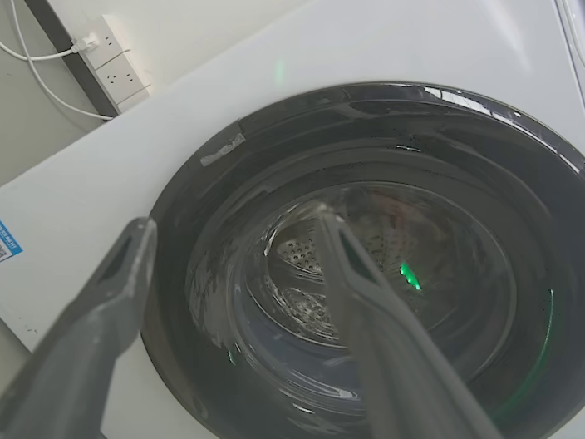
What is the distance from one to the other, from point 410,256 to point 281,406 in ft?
0.80

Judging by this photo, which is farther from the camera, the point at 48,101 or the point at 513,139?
the point at 48,101

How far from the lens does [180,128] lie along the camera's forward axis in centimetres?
38.7

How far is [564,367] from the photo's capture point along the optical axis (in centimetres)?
44.6

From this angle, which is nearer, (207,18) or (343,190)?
(343,190)

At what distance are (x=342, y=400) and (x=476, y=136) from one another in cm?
36.0

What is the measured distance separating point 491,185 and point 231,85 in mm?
252

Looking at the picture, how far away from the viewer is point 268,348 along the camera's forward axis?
518 millimetres

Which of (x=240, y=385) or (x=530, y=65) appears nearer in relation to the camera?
(x=530, y=65)

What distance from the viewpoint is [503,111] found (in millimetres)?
346

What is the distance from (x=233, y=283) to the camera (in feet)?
1.51

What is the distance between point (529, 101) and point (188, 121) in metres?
0.31

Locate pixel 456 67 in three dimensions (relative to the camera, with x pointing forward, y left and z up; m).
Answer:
(0.360, -0.141, 0.131)

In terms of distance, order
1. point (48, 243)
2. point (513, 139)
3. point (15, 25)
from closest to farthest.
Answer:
point (513, 139) < point (48, 243) < point (15, 25)

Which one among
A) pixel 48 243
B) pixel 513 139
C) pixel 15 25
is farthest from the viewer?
pixel 15 25

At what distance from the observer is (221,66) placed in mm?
362

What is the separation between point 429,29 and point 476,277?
0.26 meters

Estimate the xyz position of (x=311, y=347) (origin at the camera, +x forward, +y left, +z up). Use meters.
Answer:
(0.552, -0.024, -0.170)

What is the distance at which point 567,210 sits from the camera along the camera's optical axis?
0.38 m

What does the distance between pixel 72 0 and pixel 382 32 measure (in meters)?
0.90

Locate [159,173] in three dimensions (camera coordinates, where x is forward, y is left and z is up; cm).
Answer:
(40.9, 13.7, 4.8)

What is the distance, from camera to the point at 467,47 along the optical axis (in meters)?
0.35

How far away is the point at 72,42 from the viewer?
94.5 cm
